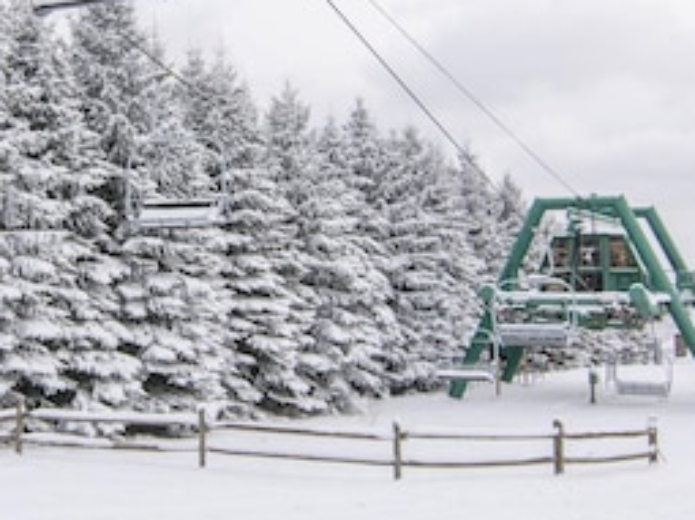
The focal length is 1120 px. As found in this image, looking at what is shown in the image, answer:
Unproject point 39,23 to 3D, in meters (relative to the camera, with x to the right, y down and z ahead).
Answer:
(-6.48, -5.02, 22.94)

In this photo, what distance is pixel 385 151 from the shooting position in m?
42.5

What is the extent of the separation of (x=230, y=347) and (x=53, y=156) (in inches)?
331

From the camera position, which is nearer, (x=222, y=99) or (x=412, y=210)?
(x=222, y=99)

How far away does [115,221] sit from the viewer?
977 inches

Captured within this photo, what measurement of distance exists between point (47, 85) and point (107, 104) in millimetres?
2165

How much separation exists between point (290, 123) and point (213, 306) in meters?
9.72

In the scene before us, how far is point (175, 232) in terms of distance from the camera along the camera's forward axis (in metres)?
25.3

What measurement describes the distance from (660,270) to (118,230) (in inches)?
582

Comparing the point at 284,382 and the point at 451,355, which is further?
the point at 451,355

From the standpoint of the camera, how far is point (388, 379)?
40707 millimetres

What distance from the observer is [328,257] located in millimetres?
33431

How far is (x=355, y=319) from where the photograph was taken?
34004 millimetres

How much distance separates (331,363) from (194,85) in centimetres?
876

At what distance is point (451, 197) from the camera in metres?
47.4

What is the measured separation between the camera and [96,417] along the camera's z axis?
18061mm

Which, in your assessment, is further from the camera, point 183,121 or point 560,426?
point 183,121

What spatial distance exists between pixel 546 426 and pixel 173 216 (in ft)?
43.6

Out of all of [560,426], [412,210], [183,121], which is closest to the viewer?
[560,426]

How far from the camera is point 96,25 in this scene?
2532 cm

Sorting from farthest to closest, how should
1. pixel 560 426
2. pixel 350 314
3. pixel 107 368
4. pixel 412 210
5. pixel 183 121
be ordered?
pixel 412 210
pixel 350 314
pixel 183 121
pixel 107 368
pixel 560 426

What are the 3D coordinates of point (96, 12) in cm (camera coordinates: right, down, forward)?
(-579, -577, 2538)

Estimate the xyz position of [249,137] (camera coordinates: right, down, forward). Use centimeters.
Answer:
(-262, -328, 3001)
